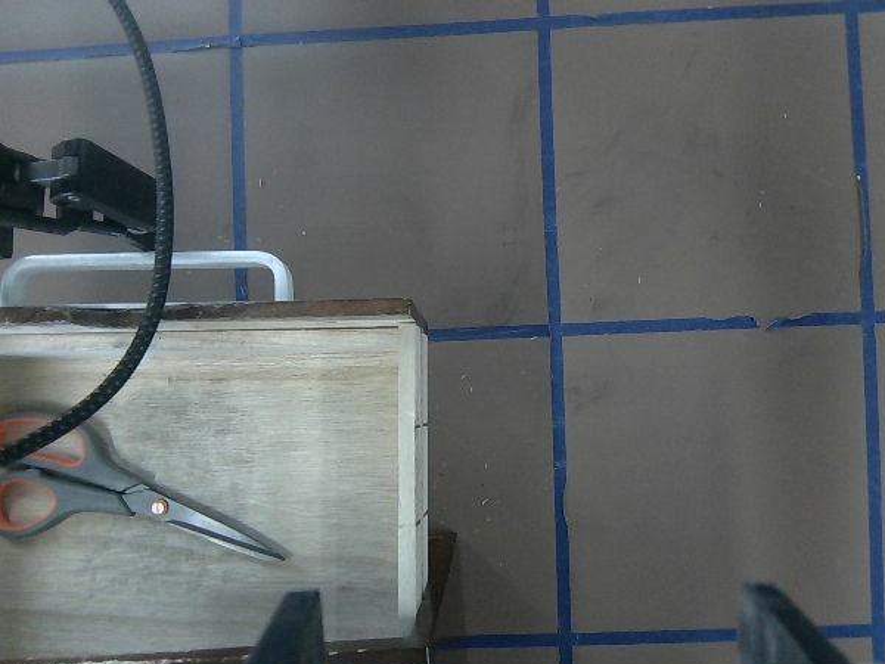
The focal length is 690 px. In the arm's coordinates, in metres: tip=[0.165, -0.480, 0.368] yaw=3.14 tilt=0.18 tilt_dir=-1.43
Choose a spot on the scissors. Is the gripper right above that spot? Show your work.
Scissors: pixel (67, 478)
Spot straight below the gripper: (508, 464)
Offset right in the picture ≈ -0.267 m
Offset up in the picture ≈ 0.008 m, ignoring height (the point only appears below the landing spot because of the viewpoint)
Picture right, in the arm's axes = (cos(yaw), sin(yaw)) = (cos(3.14), sin(3.14)) = (-1.000, 0.002)
Picture up, in the arm's axes = (-sin(yaw), cos(yaw)) = (-0.002, -1.000)
Move = offset right · picture right + offset up · picture up = -0.267 · (-1.000, 0.002) + 0.008 · (-0.002, -1.000) = (0.267, -0.009) m
Goal = tip + move = (0.165, -0.480) + (0.267, -0.009) = (0.432, -0.489) m
Distance to move = √(0.267² + (-0.009)²) = 0.267 m
Lined up (within 0.02 m)? 0.267 ≥ 0.02, so no
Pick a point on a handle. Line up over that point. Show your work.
Handle: pixel (31, 266)
Spot straight below the gripper: (508, 464)
Offset right in the picture ≈ -0.275 m
Offset up in the picture ≈ 0.132 m
Picture right, in the arm's axes = (cos(yaw), sin(yaw)) = (cos(3.14), sin(3.14)) = (-1.000, 0.002)
Picture up, in the arm's axes = (-sin(yaw), cos(yaw)) = (-0.002, -1.000)
Move = offset right · picture right + offset up · picture up = -0.275 · (-1.000, 0.002) + 0.132 · (-0.002, -1.000) = (0.275, -0.133) m
Goal = tip + move = (0.165, -0.480) + (0.275, -0.133) = (0.440, -0.613) m
Distance to move = √(0.275² + (-0.133)²) = 0.305 m
Lined up already (within 0.02 m)? 0.305 ≥ 0.02, so no
